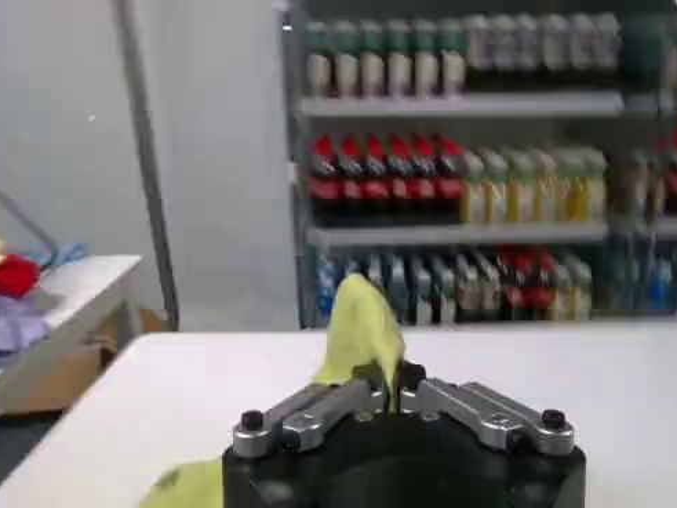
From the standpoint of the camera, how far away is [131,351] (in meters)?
0.618

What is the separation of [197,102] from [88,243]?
2.529 ft

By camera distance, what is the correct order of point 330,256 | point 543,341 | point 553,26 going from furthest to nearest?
point 330,256 → point 553,26 → point 543,341

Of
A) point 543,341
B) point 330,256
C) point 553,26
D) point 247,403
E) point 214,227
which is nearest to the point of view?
point 247,403

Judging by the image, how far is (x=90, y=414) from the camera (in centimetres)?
49.4

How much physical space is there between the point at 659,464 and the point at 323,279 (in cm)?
108.9

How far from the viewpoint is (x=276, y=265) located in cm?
201.2

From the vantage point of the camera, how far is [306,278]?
1.346m

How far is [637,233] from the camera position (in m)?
1.228

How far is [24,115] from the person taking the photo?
1834mm

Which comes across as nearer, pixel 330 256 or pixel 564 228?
pixel 564 228

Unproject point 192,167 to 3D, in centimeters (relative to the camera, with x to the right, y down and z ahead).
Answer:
(-59.2, -35.1, 188.7)

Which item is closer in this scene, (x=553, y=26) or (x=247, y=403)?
(x=247, y=403)

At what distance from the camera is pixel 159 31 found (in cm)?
174.0

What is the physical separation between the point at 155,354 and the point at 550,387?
1.621 ft

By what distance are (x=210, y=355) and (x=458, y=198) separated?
0.948 meters

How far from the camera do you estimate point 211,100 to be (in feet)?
5.926

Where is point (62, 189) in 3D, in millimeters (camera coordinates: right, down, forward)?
(-1130, -263, 1919)

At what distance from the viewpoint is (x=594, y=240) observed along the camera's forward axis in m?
1.407

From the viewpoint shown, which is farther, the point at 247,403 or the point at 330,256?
the point at 330,256

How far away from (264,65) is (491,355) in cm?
153.2

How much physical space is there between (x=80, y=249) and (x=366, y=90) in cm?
81.4

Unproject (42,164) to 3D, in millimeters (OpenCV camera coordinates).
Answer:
(-1193, -358, 1889)
